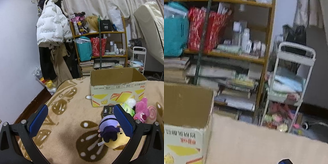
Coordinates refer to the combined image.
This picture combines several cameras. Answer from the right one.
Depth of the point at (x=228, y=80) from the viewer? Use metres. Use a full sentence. The camera sees the point at (x=228, y=80) at a depth of 1.086 m.
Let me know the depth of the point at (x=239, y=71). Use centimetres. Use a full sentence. The camera is separated from the point at (x=239, y=71) by 112.5 cm.
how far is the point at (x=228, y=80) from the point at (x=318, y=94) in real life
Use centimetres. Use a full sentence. Taking depth into account, the point at (x=318, y=94) and the point at (x=228, y=80) are 76.4 cm apart.
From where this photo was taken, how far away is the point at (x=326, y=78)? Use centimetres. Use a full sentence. In this image, the depth of the point at (x=326, y=78) is roughly 128.6 cm.
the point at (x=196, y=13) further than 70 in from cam No.
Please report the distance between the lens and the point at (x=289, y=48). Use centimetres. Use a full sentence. Measured from the camera, the point at (x=289, y=48) is 82.3 cm away.
